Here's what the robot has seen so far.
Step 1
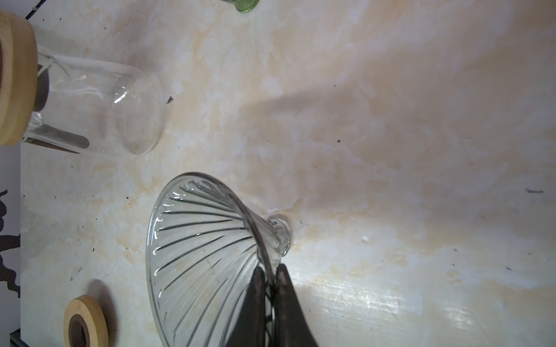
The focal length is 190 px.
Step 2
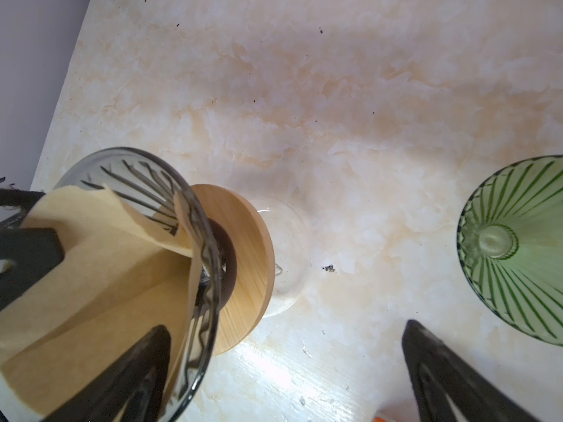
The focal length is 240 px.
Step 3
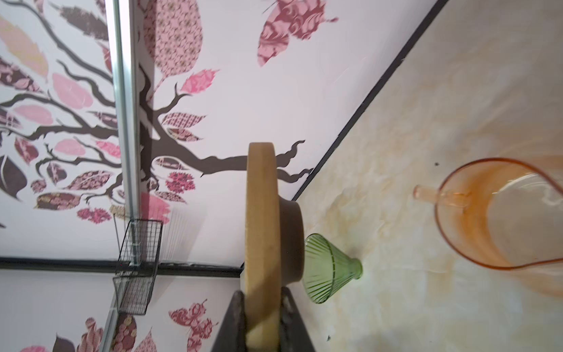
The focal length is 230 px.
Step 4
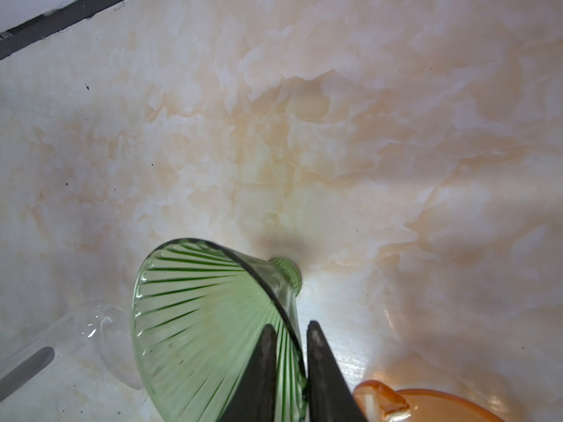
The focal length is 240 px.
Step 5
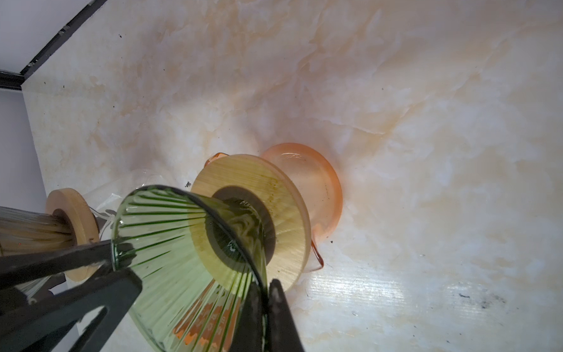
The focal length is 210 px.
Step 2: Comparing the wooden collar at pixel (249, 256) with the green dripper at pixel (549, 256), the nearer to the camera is the wooden collar.
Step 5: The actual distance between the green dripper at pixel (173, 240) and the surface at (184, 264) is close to 1.7 centimetres.
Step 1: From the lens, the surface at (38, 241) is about 41.1 centimetres away.
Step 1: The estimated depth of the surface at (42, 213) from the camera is 40.7 centimetres.
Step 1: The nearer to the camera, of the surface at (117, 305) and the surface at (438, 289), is the surface at (438, 289).
